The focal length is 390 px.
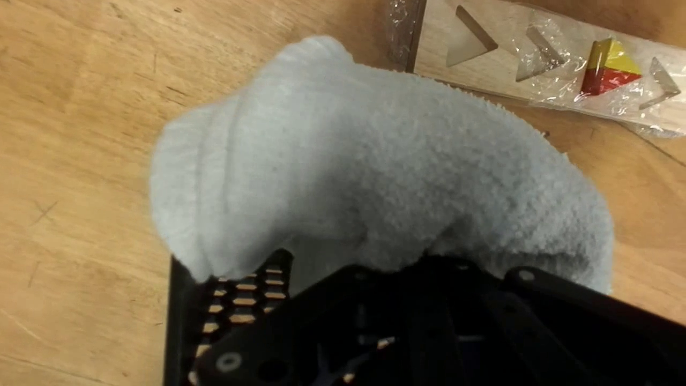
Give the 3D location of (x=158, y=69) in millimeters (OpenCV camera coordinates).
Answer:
(-106, -71, 224)

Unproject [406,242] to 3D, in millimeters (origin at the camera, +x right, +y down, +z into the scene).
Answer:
(19, 14, 120)

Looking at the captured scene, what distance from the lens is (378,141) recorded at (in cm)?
11.5

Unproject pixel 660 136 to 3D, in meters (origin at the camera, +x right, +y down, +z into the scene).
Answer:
(0.229, -0.042, 0.286)

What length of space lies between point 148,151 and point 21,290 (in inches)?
4.35

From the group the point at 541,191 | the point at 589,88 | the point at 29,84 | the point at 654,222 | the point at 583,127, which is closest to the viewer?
the point at 541,191

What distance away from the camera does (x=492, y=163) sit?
0.116 metres

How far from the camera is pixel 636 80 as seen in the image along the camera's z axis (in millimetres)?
261

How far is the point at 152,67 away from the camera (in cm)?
22.3

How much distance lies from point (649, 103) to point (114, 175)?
0.350m

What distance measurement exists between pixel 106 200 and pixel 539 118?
0.285 metres

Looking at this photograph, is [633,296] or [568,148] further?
[633,296]

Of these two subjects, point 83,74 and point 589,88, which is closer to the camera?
point 83,74

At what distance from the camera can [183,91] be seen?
0.228 meters

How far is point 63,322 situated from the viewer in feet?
0.783

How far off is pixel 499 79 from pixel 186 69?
190 millimetres

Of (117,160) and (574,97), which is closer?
(117,160)

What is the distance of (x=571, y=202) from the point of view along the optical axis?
12.1 cm

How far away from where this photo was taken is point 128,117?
22.5cm

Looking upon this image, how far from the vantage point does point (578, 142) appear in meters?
0.283

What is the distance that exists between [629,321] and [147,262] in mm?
241

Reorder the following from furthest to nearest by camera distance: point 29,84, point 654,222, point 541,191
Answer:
1. point 654,222
2. point 29,84
3. point 541,191

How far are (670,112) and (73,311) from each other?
0.414m
